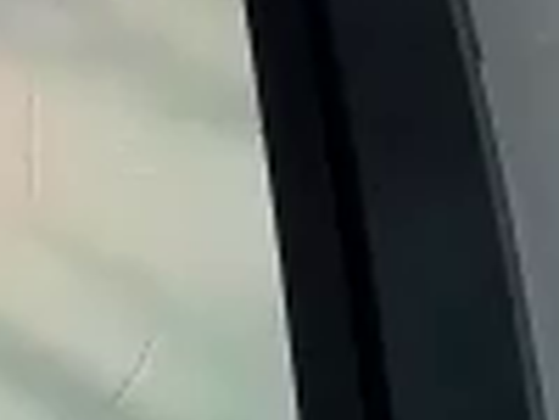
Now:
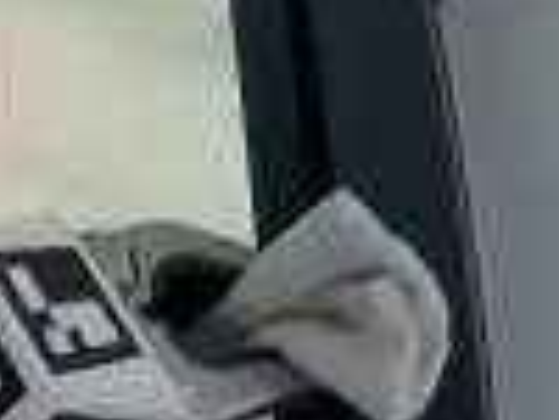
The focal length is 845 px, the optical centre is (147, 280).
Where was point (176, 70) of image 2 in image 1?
[205, 134]
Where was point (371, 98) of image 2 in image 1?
[409, 160]
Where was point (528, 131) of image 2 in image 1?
out of view
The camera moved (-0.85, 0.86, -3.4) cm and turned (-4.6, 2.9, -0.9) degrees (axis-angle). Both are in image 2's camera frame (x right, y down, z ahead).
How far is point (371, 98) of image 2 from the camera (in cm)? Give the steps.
Match in image 1: (409, 160)
Lens distortion: too large to triangulate
Depth by eye ≈ 39.6 cm
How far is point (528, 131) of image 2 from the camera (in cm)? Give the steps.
Match in image 1: out of view, so can't triangulate
Depth by eye ≈ 46.1 cm
